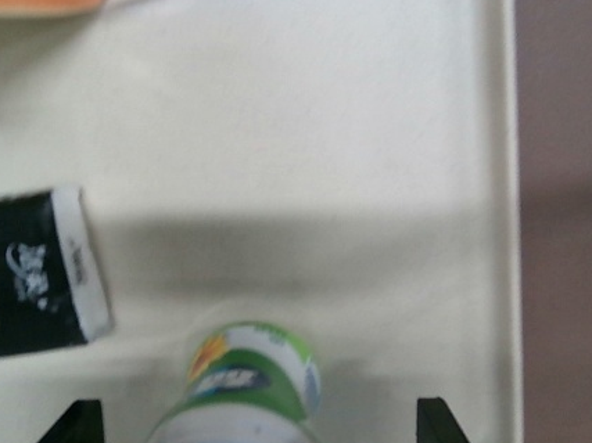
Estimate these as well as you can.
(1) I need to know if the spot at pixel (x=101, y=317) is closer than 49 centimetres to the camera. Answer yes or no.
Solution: yes
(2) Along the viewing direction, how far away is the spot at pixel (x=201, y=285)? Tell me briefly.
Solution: Somewhere near 20.2 centimetres.
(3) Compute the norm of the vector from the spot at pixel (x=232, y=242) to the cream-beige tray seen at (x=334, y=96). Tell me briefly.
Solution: approx 6.5 centimetres
